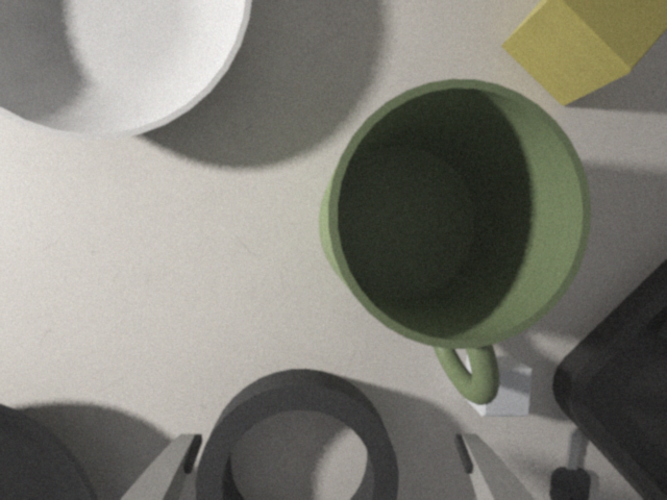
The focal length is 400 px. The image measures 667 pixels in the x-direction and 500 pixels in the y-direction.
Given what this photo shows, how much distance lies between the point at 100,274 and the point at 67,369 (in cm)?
5.4

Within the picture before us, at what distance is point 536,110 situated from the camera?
0.133 meters

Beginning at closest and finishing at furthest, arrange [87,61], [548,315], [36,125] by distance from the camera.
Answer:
[36,125] < [87,61] < [548,315]

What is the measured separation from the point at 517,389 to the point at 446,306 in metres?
0.065

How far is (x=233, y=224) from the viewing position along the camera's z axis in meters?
0.217

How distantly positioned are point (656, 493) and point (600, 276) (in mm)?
123

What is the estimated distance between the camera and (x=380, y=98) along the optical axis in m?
0.220

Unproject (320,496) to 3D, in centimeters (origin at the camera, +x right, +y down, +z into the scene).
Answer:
(-0.7, 13.9, 22.6)

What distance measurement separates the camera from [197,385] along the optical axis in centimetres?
21.9

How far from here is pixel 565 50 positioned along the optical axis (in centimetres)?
19.5

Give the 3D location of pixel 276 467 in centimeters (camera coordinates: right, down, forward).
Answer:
(-3.2, 12.1, 22.4)

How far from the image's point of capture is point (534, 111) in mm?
133

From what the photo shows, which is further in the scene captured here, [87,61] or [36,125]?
[87,61]

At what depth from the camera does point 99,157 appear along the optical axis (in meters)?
0.211

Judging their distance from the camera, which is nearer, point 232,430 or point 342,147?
point 232,430

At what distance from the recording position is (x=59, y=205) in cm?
21.0

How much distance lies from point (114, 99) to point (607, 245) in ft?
0.924

